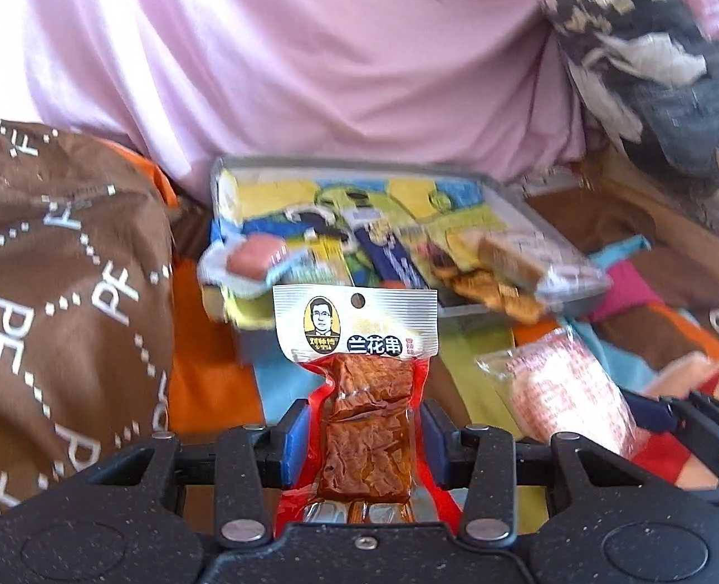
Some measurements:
Question: Answer this for the image: the spot at [690, 291] closer to the camera than the bunched brown cloth at pixel [28, 283]?
A) Yes
B) No
Answer: B

Question: The spot at [103, 152] closer than the spot at [23, 305]?
A) Yes
B) No
Answer: B

Question: depth of the spot at [565, 164] relative to the spot at [126, 384], how much more
A) 38.8 centimeters
B) 19.7 centimeters
Answer: A

Question: What distance is the spot at [345, 246] from the camera at?
A) 25.9 centimeters
B) 38.1 centimeters
Answer: B

Question: Find the distance between the spot at [366, 129] and the camera.
A) 77.5 centimeters
B) 26.1 centimeters
C) 133.6 centimeters
D) 45.0 centimeters
Answer: D

Question: Please estimate how far the spot at [366, 129] lies from the bunched brown cloth at pixel [28, 283].
A) 23.8 centimeters
B) 14.8 centimeters
C) 38.1 centimeters
Answer: C

